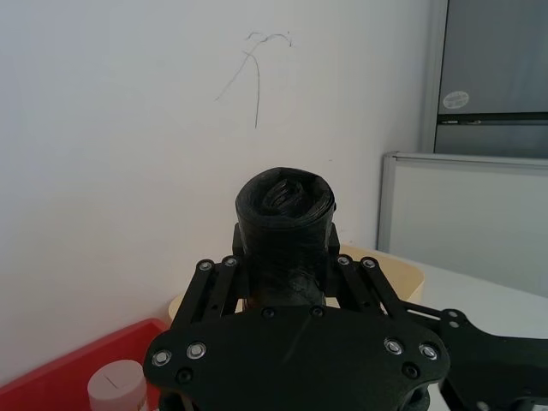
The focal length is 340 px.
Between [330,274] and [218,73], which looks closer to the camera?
[330,274]

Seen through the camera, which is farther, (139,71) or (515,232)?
(515,232)

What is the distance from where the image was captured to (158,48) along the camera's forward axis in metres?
0.406

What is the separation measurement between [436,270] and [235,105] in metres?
0.680

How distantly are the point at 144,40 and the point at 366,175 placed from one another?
0.707 meters

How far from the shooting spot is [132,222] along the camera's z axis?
417 mm

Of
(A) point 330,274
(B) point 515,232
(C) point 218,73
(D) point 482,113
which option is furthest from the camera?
(D) point 482,113

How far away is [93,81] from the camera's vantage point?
35.6cm

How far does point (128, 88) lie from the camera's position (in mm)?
386

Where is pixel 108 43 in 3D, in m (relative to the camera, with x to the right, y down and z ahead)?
(-0.178, -0.176, 0.360)

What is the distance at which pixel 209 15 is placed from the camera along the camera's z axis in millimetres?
451

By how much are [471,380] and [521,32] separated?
1.227 metres

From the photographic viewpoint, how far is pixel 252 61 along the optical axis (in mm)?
529

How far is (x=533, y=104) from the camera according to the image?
104.5 cm

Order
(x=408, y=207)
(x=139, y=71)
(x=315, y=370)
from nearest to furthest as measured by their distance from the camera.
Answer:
1. (x=315, y=370)
2. (x=139, y=71)
3. (x=408, y=207)

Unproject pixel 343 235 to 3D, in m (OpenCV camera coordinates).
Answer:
(0.186, 0.077, 0.892)

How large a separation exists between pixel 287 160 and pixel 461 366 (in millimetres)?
484

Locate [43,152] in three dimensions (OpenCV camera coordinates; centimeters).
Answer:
(-22.8, -5.3, 33.0)

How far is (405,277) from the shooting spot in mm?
616

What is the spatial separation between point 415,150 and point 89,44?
3.959ft

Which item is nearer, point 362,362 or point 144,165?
point 362,362

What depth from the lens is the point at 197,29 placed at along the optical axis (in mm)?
442

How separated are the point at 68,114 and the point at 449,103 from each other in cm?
121.6
